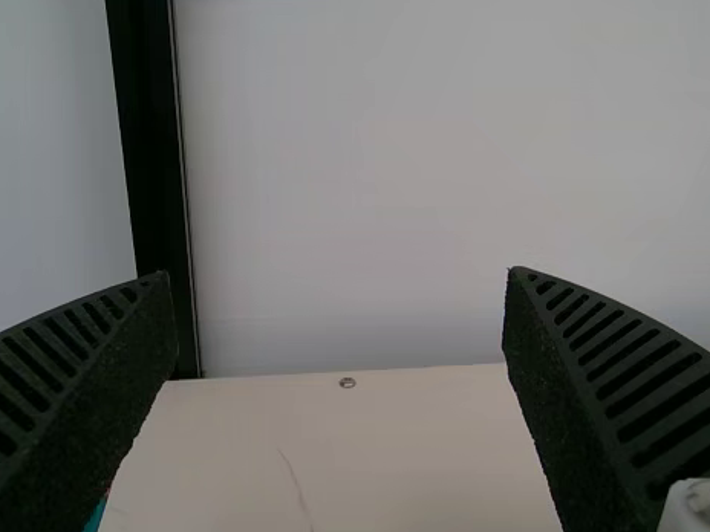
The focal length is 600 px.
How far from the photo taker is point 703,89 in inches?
20.71

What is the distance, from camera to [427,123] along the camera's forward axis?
51.1 cm

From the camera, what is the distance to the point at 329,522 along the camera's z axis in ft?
1.25

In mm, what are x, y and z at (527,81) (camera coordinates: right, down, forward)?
(147, -157, 508)

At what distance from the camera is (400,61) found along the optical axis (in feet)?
1.61

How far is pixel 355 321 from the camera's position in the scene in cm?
57.3

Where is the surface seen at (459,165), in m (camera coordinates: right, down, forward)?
(0.093, -0.088, 0.528)

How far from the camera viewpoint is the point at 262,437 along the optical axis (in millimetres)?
453

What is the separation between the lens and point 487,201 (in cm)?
54.3

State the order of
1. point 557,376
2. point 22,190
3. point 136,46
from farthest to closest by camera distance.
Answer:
1. point 22,190
2. point 136,46
3. point 557,376

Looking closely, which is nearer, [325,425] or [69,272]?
[325,425]

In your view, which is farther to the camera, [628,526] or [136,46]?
[136,46]

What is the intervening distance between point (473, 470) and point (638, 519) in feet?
1.26

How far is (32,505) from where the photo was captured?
0.271 feet

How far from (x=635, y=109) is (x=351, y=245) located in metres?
0.28

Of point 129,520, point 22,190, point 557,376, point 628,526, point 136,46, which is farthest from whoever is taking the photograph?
point 22,190

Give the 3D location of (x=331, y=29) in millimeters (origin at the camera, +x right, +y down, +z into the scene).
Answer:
(-18, -187, 477)

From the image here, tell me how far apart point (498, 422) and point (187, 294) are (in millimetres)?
279

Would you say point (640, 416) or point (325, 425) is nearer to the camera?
point (640, 416)

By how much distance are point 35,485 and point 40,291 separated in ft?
1.63

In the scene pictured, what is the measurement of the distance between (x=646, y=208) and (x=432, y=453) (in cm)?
31.9

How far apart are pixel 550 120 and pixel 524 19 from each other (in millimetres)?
88

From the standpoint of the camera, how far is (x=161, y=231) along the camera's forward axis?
0.48m
